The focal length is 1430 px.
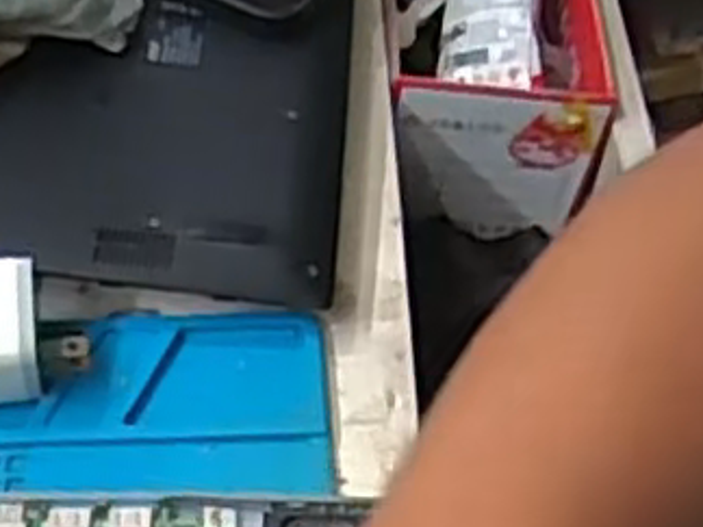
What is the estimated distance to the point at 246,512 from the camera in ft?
1.383

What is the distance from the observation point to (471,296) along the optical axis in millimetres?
558

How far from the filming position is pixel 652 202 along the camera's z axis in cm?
37.9

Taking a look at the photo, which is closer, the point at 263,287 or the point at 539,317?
the point at 539,317

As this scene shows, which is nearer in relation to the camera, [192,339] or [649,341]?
[649,341]

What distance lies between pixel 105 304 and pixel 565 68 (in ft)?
0.833

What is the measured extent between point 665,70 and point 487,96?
0.874 m

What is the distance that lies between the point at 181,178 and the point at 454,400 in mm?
173

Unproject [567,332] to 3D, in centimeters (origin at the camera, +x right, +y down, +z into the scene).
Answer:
(5.1, 1.7, 34.6)

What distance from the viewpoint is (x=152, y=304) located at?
0.479 m

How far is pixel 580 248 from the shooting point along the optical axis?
1.226 ft

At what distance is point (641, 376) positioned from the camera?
33.2cm

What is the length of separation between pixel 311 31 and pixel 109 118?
8.4cm

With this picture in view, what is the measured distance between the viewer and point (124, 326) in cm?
47.4

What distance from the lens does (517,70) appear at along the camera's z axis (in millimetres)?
597

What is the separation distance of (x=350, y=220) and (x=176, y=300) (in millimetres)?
77

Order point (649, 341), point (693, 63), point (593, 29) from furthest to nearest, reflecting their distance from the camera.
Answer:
point (693, 63), point (593, 29), point (649, 341)

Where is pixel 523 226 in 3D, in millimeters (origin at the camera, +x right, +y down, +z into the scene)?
(75, -16, 634)

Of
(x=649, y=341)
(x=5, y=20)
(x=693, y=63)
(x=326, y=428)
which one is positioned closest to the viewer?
(x=649, y=341)

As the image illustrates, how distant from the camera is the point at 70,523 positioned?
1.357 ft

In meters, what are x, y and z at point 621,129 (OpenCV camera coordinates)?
(0.108, -0.054, 0.585)

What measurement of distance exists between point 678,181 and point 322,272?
0.131 meters

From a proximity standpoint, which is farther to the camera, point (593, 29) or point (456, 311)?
point (593, 29)
